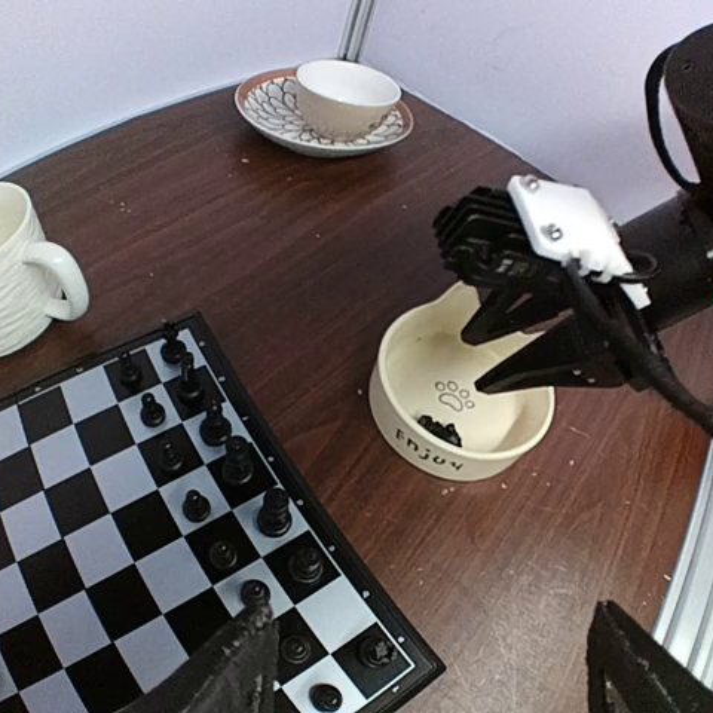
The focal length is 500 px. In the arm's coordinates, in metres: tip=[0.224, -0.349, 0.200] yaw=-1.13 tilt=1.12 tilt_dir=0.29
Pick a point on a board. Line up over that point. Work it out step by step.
Board: at (91, 590)
Spot straight below the gripper: (335, 673)
Offset right in the image ≈ -0.135 m
Offset up in the image ≈ 0.019 m
Image right, in the arm's axes = (cos(yaw), sin(yaw)) = (cos(-1.13), sin(-1.13)) = (0.427, -0.904)
Image up, in the arm's axes = (-sin(yaw), cos(yaw)) = (0.904, 0.427)
Move = offset right * image right + offset up * image up = -0.135 * (0.427, -0.904) + 0.019 * (0.904, 0.427) = (-0.040, 0.130) m
New position = tip + move = (0.224, -0.349) + (-0.040, 0.130) = (0.184, -0.219) m
Distance to move = sqrt((-0.040)^2 + 0.130^2) = 0.136 m
Lined up already (within 0.02 m)? 0.136 >= 0.02, so no
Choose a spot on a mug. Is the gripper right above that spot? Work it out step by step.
Mug: at (8, 281)
Spot straight below the gripper: (335, 673)
Offset right in the image ≈ -0.244 m
Offset up in the image ≈ 0.172 m
Image right, in the arm's axes = (cos(yaw), sin(yaw)) = (cos(-1.13), sin(-1.13)) = (0.427, -0.904)
Image up, in the arm's axes = (-sin(yaw), cos(yaw)) = (0.904, 0.427)
Move = offset right * image right + offset up * image up = -0.244 * (0.427, -0.904) + 0.172 * (0.904, 0.427) = (0.051, 0.294) m
New position = tip + move = (0.224, -0.349) + (0.051, 0.294) = (0.275, -0.055) m
Distance to move = sqrt(0.051^2 + 0.294^2) = 0.298 m
Lined up (within 0.02 m)? 0.298 >= 0.02, so no
